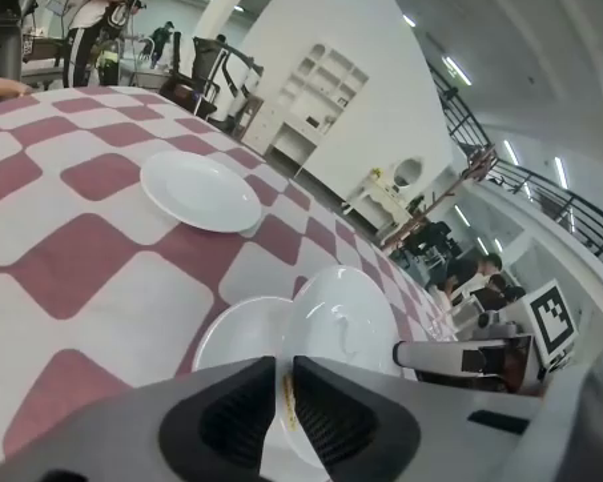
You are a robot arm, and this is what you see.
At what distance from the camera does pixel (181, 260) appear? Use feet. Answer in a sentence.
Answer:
The distance from the camera to pixel (181, 260) comes out to 0.5 feet.
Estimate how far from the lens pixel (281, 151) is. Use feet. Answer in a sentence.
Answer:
From the lens, pixel (281, 151) is about 11.3 feet away.
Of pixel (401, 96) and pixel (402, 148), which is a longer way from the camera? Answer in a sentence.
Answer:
Given pixel (401, 96) and pixel (402, 148), the farther one from the lens is pixel (402, 148).
